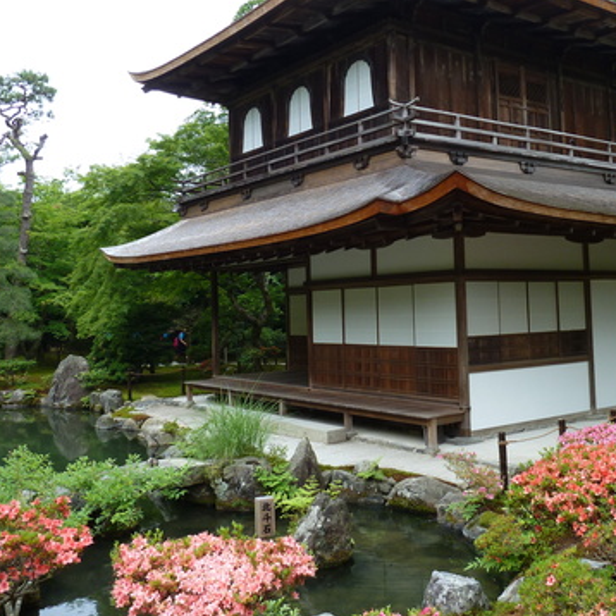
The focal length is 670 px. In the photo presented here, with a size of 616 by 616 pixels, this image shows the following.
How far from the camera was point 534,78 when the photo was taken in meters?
10.7

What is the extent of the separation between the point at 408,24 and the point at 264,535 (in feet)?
25.0

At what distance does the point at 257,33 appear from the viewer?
1063 cm

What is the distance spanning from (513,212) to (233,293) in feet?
34.3

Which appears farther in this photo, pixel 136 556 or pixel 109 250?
pixel 109 250

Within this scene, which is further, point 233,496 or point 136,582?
point 233,496

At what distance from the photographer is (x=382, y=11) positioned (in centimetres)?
938

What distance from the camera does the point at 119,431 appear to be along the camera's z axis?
498 inches

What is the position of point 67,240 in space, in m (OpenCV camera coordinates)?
(-6.89, -1.99, 19.89)

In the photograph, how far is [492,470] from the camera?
629 centimetres

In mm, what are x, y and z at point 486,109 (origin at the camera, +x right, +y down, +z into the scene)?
(2768, -3090, 10084)

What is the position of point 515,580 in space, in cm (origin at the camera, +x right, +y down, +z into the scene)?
(128, 167, 420)

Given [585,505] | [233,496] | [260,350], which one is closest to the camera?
[585,505]

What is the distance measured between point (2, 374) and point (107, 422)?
6371 mm

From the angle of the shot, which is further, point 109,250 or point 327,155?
point 109,250

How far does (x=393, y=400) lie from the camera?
8816 mm

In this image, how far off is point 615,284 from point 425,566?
5985 mm

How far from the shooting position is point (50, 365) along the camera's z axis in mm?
20696

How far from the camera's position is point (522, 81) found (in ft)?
34.4

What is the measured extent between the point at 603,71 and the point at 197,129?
911 centimetres

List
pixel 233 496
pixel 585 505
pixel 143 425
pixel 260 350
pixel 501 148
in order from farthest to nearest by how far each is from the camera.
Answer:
pixel 260 350
pixel 143 425
pixel 501 148
pixel 233 496
pixel 585 505

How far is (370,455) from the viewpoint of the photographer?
26.3ft

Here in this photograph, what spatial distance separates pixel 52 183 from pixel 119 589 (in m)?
25.6
